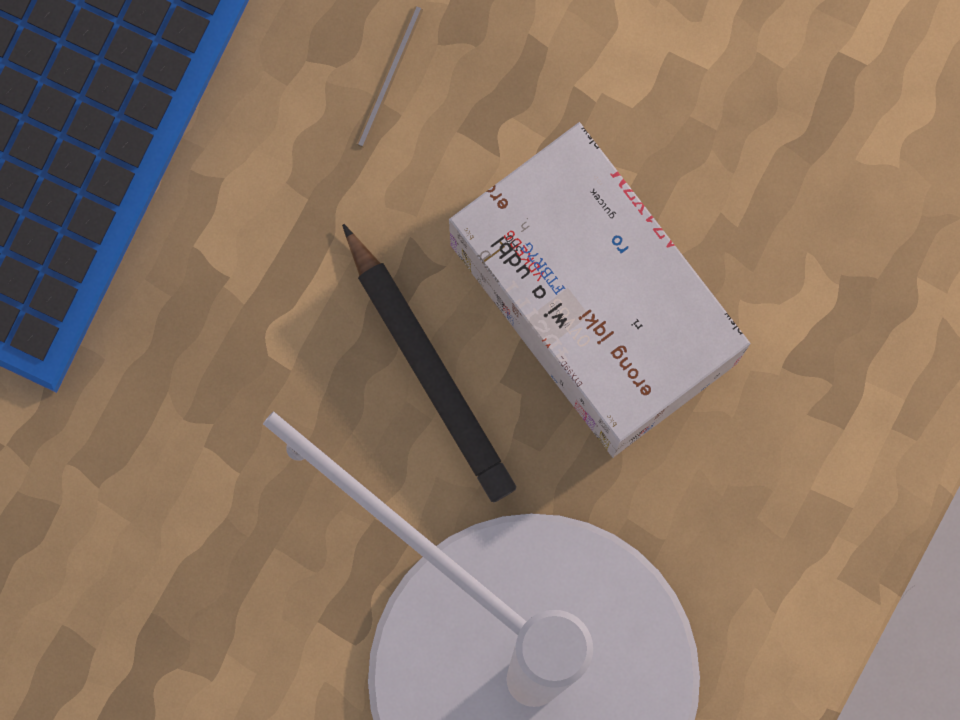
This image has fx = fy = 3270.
In the real scene, the box seen at (x=596, y=289) and the marker seen at (x=431, y=371) are separated by 0.10 m, point to point.
The range from the camera to the spot at pixel (x=433, y=665) is 1.42 m.
The Euclidean distance from the spot at pixel (x=575, y=713) to the spot at pixel (x=372, y=398) measures 0.17 m.
The z-distance from the camera to the box seen at (x=596, y=289) is 1.38 m.
The z-distance from the camera to the marker seen at (x=431, y=371) is 1.44 m.
The estimated distance from the spot at pixel (x=523, y=531) to the spot at pixel (x=488, y=714) is 0.08 m.
As the crow flies, the spot at pixel (x=625, y=396) to the spot at pixel (x=433, y=665) is 0.15 m.
